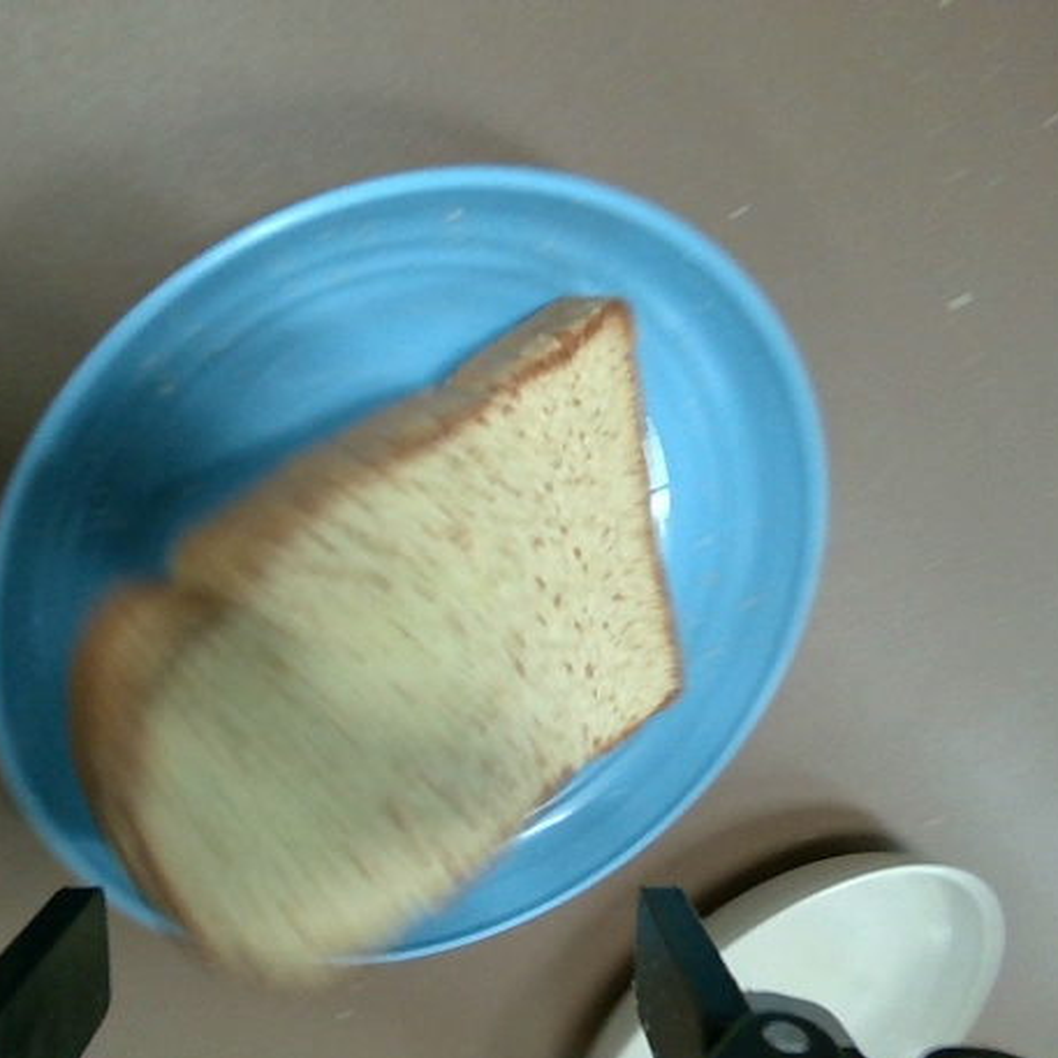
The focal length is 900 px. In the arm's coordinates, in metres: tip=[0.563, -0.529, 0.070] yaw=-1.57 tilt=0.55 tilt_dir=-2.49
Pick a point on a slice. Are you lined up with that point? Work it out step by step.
Slice: at (373, 660)
Spot straight below the gripper: (350, 841)
Error right in the picture ≈ 0.011 m
Error up in the picture ≈ 0.033 m
Picture right, in the arm's axes = (cos(yaw), sin(yaw)) = (cos(-1.57), sin(-1.57)) = (0.001, -1.000)
Picture up, in the arm's axes = (-sin(yaw), cos(yaw)) = (1.000, 0.001)
Move = error right × picture right + error up × picture up = 0.011 × (0.001, -1.000) + 0.033 × (1.000, 0.001) = (0.033, -0.011) m
Goal = tip + move = (0.563, -0.529) + (0.033, -0.011) = (0.596, -0.540) m
Distance to move = √(0.033² + (-0.011)²) = 0.035 m
Lined up (within 0.02 m)? 0.035 ≥ 0.02, so no
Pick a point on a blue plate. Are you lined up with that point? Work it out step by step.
Blue plate: at (343, 302)
Spot straight below the gripper: (350, 841)
Error right in the picture ≈ 0.020 m
Error up in the picture ≈ 0.092 m
Picture right, in the arm's axes = (cos(yaw), sin(yaw)) = (cos(-1.57), sin(-1.57)) = (0.001, -1.000)
Picture up, in the arm's axes = (-sin(yaw), cos(yaw)) = (1.000, 0.001)
Move = error right × picture right + error up × picture up = 0.020 × (0.001, -1.000) + 0.092 × (1.000, 0.001) = (0.092, -0.020) m
Goal = tip + move = (0.563, -0.529) + (0.092, -0.020) = (0.655, -0.549) m
Distance to move = √(0.092² + (-0.020)²) = 0.094 m
Lined up (within 0.02 m)? 0.094 ≥ 0.02, so no
